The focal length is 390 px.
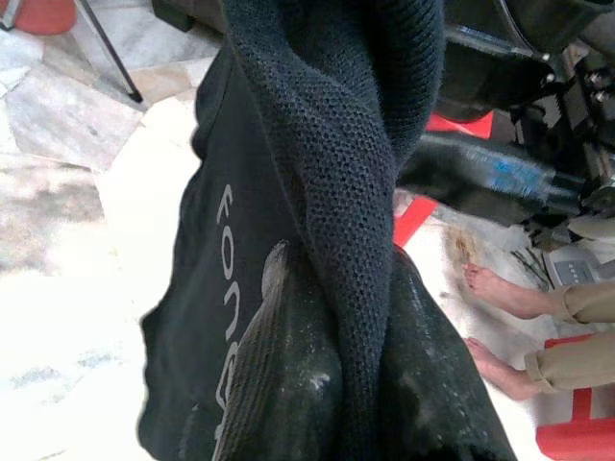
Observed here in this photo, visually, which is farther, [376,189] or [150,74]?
[150,74]

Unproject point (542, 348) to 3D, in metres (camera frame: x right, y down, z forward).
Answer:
(0.682, 0.349, 1.115)

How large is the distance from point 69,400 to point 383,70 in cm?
83.0

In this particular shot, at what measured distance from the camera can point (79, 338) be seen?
0.73m

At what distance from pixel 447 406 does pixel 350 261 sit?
2.4cm

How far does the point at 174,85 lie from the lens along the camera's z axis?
3.568ft

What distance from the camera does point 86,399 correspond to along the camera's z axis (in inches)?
27.45

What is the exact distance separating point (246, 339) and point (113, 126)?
3.460 ft

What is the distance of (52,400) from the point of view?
677 mm

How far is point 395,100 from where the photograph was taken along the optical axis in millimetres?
77

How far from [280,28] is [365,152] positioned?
0.117 ft

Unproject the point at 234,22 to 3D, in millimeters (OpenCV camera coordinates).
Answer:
(-16, -44, 82)

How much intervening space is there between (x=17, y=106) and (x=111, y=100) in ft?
0.67

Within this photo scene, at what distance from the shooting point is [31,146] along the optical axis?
2.852 feet

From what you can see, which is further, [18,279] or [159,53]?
[159,53]

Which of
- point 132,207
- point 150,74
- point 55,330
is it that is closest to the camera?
point 55,330

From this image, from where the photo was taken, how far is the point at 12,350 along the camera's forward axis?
686 millimetres

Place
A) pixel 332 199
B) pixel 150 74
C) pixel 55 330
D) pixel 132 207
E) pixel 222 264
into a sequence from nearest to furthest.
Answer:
pixel 332 199
pixel 222 264
pixel 55 330
pixel 132 207
pixel 150 74

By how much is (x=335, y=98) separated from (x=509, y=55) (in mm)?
118

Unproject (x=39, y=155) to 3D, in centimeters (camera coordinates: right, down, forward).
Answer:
(-61.1, -16.7, 86.6)

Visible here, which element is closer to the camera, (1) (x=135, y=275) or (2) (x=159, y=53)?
(1) (x=135, y=275)

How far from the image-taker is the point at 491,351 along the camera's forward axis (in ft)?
3.47

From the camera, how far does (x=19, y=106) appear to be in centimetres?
90.7
